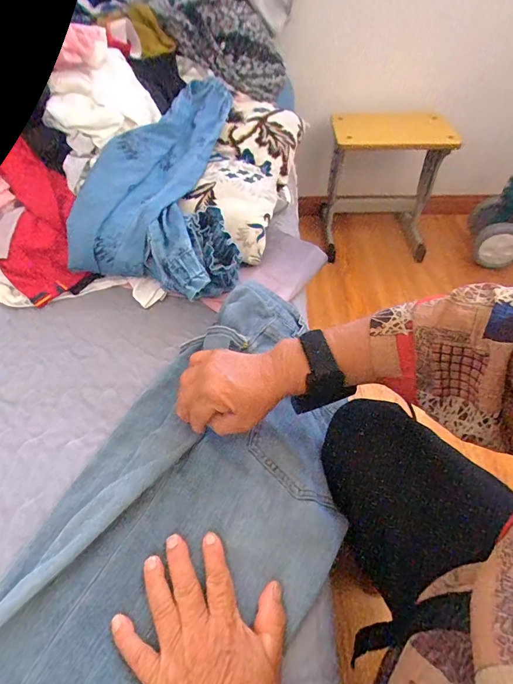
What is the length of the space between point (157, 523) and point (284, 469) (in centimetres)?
13.4

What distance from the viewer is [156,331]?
55.1 centimetres

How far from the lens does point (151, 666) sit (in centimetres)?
29.2

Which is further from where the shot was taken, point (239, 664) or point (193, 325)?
point (193, 325)

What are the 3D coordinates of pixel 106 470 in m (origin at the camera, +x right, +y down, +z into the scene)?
(-0.162, 0.139, 0.407)

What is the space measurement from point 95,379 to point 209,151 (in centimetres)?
47.9

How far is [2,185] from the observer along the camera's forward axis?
60.5cm

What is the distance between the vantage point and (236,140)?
0.75 metres

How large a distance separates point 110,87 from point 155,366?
489mm

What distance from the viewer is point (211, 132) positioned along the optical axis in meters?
0.74

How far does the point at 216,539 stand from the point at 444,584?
0.20 m

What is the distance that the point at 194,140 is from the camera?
717mm

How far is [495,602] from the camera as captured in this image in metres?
0.22

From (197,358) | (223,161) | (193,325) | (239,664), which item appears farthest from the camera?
(223,161)

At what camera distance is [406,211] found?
1423mm

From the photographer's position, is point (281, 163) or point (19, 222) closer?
point (19, 222)

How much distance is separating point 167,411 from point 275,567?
200 millimetres

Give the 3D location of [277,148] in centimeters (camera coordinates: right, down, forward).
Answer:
(4.3, -40.1, 78.0)

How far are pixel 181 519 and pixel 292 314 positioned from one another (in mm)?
306

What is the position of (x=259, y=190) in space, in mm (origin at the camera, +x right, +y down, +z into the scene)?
(5, -266, 659)

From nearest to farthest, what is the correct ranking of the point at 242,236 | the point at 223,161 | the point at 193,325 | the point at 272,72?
the point at 193,325 < the point at 242,236 < the point at 223,161 < the point at 272,72

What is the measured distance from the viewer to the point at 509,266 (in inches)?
54.52

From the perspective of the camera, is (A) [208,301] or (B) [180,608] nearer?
(B) [180,608]
